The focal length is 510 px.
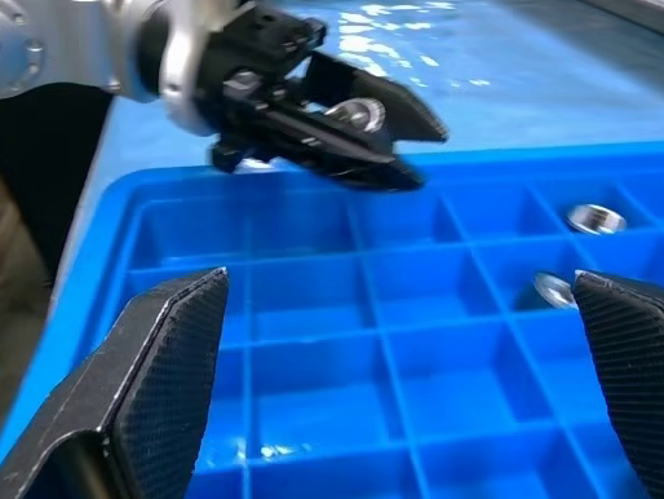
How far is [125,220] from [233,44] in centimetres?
9.3

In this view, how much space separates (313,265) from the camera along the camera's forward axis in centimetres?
22.8

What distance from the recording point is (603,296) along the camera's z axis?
0.302ft

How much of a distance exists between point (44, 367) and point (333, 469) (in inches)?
3.83

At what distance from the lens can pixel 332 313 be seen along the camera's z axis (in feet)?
0.76

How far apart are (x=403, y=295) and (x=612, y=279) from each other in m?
0.15

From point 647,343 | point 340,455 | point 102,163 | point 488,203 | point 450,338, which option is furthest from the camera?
point 102,163

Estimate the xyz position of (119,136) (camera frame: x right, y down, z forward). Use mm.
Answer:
(-168, -90, 397)

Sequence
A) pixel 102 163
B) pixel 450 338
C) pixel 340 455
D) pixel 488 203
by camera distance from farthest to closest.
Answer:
pixel 102 163
pixel 488 203
pixel 450 338
pixel 340 455

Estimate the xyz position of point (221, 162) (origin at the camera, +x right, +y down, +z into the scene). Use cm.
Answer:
(-4.9, -3.9, 22.6)

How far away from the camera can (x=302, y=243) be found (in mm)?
263

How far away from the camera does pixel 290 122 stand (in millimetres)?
206

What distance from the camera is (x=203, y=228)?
9.88 inches

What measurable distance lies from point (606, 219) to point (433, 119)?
10.6cm

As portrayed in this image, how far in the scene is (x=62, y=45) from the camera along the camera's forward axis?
0.23 m

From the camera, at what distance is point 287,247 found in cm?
26.3

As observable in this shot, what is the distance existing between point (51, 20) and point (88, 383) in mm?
214

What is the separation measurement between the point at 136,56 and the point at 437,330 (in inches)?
7.16

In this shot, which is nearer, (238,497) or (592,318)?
(592,318)

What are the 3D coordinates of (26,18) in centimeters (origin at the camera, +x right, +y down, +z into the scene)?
(-13.3, -10.0, 21.6)

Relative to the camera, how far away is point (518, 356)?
0.19 metres

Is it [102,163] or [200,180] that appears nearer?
[200,180]

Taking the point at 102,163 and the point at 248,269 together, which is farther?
the point at 102,163
